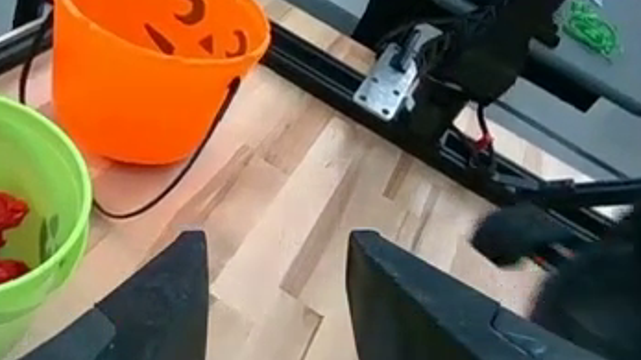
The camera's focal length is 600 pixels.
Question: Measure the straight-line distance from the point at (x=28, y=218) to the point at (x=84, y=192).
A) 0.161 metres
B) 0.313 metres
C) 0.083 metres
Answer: C) 0.083 metres

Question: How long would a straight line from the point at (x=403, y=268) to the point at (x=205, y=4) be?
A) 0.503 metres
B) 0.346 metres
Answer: A) 0.503 metres

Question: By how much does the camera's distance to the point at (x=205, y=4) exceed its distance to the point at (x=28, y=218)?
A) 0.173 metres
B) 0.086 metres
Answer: A) 0.173 metres

